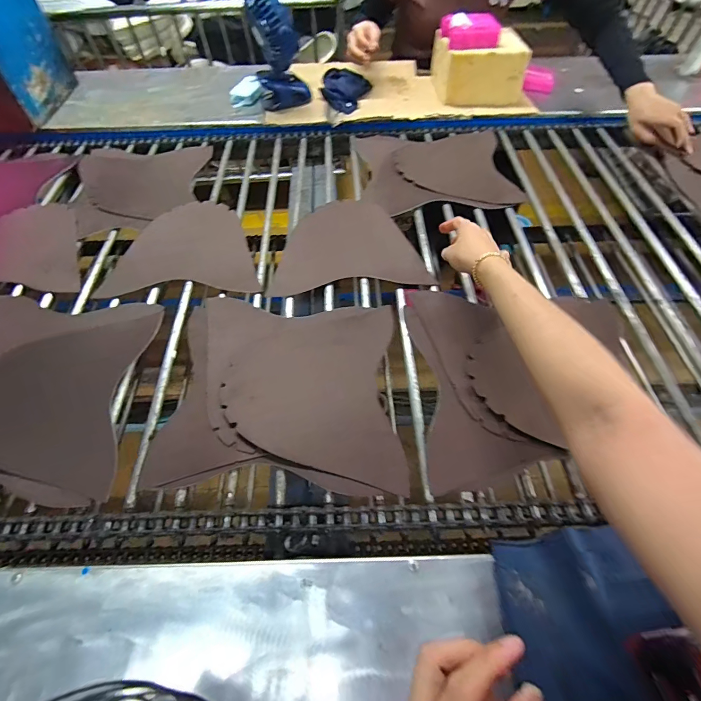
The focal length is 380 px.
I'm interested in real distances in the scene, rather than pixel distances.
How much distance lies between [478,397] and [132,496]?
438 mm

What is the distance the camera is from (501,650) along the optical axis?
211 millimetres

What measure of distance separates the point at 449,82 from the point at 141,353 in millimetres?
863

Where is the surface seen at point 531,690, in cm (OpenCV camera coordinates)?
(9.3, 17.5, 20.2)

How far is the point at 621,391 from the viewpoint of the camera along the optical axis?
0.286 meters

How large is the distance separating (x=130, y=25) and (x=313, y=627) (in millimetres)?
1693

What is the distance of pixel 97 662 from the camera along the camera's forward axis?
13.22 inches

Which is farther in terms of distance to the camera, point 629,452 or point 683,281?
point 683,281

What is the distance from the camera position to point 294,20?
1.213m

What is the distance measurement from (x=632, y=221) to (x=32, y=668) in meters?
1.054

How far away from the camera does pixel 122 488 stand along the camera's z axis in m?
0.439

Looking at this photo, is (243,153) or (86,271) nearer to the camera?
(86,271)

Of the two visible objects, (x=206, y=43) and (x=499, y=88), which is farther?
(x=206, y=43)

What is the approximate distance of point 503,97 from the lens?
2.857 feet

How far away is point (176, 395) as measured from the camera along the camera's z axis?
1.666ft

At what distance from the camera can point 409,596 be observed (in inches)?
14.81

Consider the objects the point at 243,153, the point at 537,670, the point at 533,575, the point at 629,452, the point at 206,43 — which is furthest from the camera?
the point at 206,43

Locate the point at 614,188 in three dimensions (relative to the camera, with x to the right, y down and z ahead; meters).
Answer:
(0.533, -0.331, 0.778)

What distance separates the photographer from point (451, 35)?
83.1 cm

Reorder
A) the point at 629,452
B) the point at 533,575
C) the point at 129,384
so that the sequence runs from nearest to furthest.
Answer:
the point at 629,452 → the point at 533,575 → the point at 129,384

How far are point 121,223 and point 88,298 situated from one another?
7.14 inches

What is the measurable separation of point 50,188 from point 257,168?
425mm

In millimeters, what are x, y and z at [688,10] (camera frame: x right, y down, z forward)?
(1179, -1193, 1341)
